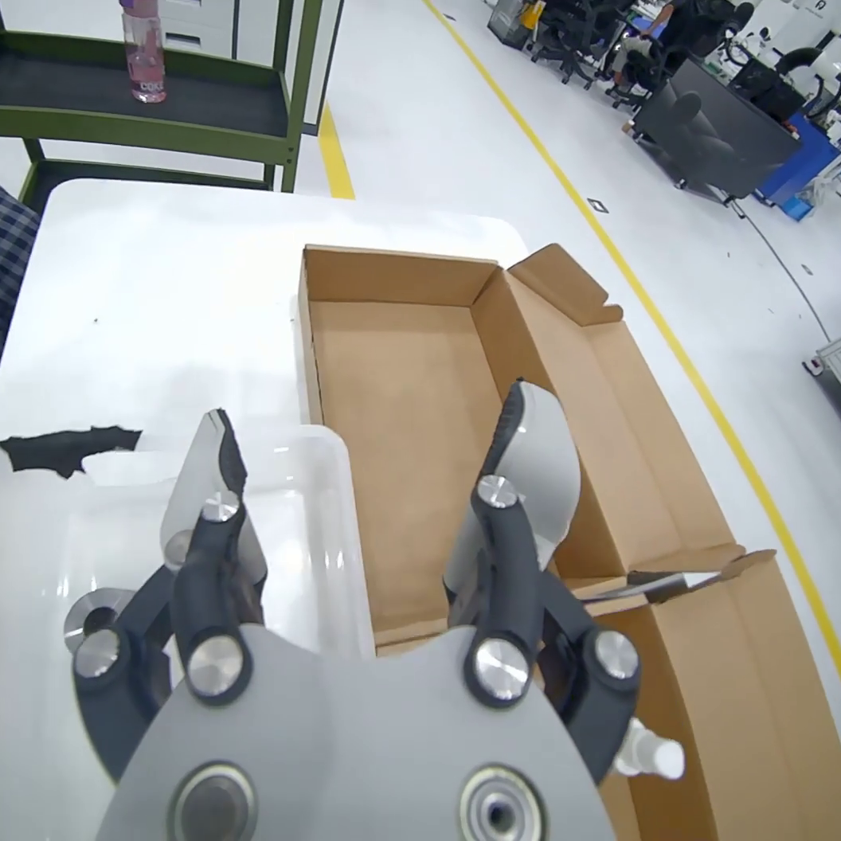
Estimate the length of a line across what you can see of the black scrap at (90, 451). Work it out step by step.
True size: about 6.5 cm
Opposite edges: (10, 461), (136, 446)
Size in pixels = sqrt((136 - 10)^2 + (461 - 446)^2) = 127 px
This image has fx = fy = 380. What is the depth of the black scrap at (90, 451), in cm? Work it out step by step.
Depth = focal length * true size / size in pixels = 380 * 6.5 / 127 = 19.4 cm
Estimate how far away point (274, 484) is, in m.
0.302
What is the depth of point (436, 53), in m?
2.576
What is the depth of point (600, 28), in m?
2.956
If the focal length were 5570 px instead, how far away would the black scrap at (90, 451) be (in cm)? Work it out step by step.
Depth = focal length * true size / size in pixels = 5570 * 6.5 / 127 = 285.1 cm
